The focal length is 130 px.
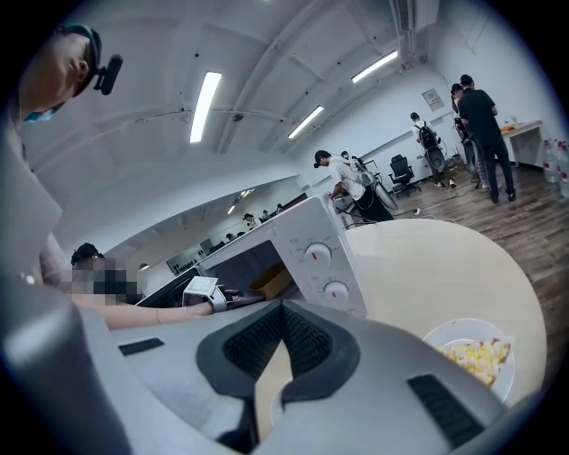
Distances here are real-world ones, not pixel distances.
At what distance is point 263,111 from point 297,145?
210.8cm

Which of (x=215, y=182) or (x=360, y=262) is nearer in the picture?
(x=360, y=262)

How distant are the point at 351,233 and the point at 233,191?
3173mm

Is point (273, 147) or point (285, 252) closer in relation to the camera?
point (285, 252)

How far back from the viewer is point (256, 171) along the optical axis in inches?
146.58

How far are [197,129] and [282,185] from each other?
3.91 m

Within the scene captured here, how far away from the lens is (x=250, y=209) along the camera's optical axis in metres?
4.93

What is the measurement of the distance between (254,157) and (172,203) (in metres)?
2.65

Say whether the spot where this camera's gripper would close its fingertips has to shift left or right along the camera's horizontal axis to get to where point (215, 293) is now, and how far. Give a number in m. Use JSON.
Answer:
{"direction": "left", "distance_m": 0.145}

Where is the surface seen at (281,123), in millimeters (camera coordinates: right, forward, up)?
(-111, 3262, 3099)

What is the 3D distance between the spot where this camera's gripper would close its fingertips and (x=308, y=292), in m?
0.18

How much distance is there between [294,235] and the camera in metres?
0.20

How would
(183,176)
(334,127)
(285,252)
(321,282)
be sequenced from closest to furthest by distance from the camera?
(321,282), (285,252), (183,176), (334,127)

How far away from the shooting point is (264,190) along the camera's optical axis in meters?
5.08

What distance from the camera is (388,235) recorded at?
0.42 meters

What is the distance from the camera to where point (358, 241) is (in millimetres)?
524

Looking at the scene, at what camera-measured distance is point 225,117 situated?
7.442 ft

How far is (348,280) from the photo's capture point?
19.3 cm

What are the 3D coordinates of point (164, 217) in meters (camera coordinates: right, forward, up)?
(-2.388, 2.138, 0.265)

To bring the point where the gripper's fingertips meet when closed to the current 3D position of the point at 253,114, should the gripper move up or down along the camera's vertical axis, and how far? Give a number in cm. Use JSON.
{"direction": "up", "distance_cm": 259.4}

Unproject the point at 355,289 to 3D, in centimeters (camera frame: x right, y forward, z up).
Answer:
(11.4, 19.4, -9.6)

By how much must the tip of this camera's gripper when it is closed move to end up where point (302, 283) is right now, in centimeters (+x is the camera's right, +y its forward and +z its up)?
(4.2, 15.3, -5.5)

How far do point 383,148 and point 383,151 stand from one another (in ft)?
0.25

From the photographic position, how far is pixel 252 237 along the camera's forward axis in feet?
0.86

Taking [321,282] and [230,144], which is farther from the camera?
[230,144]

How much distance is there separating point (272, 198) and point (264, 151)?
1755 millimetres

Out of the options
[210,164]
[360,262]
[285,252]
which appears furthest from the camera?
[210,164]
